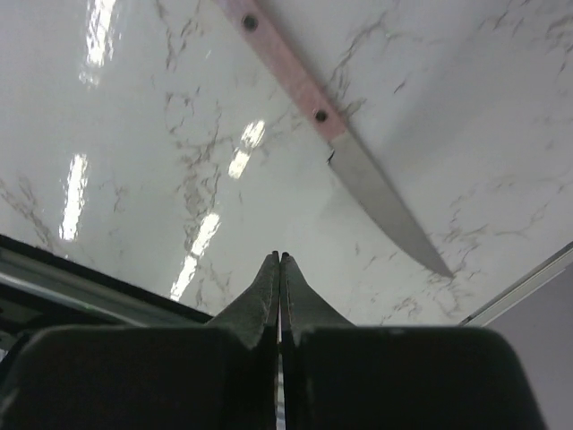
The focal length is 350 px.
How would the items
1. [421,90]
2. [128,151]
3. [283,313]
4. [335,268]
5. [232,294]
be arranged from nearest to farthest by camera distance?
1. [283,313]
2. [421,90]
3. [128,151]
4. [335,268]
5. [232,294]

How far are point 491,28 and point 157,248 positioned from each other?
200mm

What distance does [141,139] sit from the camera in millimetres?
172

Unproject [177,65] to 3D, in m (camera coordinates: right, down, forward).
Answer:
(-0.046, -0.065, 0.151)

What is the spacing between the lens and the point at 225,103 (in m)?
0.159

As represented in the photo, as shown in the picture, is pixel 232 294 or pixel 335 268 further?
pixel 232 294

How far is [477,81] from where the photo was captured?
0.146 m

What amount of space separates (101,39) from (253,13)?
0.066 m

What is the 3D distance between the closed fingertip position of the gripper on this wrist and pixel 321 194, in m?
0.051

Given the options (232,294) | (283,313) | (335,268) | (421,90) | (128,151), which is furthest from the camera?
(232,294)

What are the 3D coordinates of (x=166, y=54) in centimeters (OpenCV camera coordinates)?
(-5.0, -6.9, 14.8)

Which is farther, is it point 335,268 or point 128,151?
point 335,268

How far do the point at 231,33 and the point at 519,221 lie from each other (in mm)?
171

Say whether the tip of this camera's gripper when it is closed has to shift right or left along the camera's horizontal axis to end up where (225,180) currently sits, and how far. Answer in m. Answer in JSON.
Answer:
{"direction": "left", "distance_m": 0.029}

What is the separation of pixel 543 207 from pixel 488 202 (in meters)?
0.029

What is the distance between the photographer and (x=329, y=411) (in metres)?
0.030

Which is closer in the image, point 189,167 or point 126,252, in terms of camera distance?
point 189,167

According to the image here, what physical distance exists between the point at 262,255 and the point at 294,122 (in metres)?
0.086

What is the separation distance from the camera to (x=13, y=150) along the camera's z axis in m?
0.181

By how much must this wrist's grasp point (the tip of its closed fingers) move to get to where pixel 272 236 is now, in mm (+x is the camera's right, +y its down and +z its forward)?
(-5, -9, 54)

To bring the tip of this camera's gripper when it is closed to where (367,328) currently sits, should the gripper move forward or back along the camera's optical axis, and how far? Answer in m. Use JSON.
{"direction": "back", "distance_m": 0.115}

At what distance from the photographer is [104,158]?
180 millimetres

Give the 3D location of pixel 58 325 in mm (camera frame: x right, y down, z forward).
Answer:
(-163, 79, 249)

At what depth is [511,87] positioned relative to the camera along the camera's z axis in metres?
0.146

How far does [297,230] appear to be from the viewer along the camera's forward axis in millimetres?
199

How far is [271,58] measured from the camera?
0.146 m

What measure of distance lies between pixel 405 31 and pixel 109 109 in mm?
135
